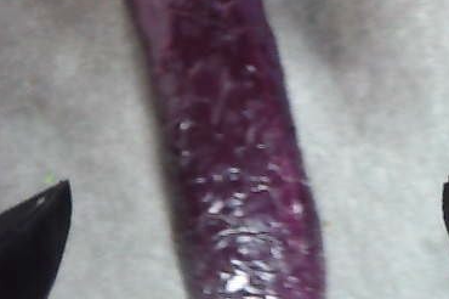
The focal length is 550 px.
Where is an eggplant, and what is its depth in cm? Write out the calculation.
Position in the image: (226, 147)
Endpoints: (150, 91), (279, 62)
Span in the image = sqrt((279 - 150)**2 + (91 - 62)**2) = 132 px
Actual span ~ 3.6 cm
Depth = focal length * actual span / span in the image = 550 * 3.6 / 132 = 15.0 cm
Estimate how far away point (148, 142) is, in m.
0.170
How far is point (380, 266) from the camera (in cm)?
18.6
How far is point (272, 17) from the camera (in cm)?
17.2
